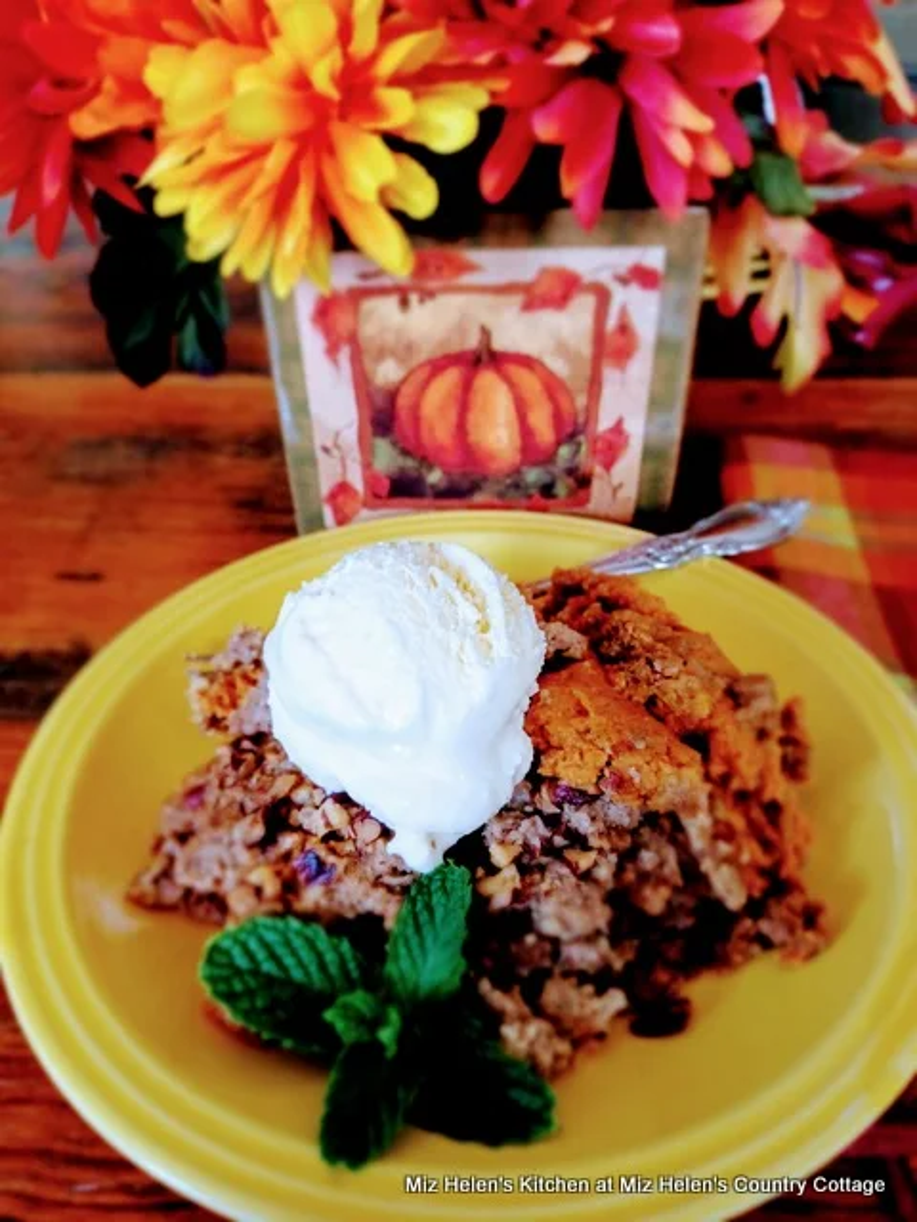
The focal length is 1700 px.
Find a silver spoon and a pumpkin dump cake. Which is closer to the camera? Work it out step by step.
Silver spoon: pixel (705, 539), depth ≈ 41.4 cm
Pumpkin dump cake: pixel (566, 846), depth ≈ 31.8 cm
Comparison: 31.8 < 41.4
Closer: pumpkin dump cake
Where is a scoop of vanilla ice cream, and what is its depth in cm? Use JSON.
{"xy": [409, 690], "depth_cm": 29.8}
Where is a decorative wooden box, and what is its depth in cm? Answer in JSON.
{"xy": [493, 373], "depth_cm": 43.8}
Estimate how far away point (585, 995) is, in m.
0.355
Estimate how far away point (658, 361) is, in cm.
44.5
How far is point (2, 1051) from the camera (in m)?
0.384
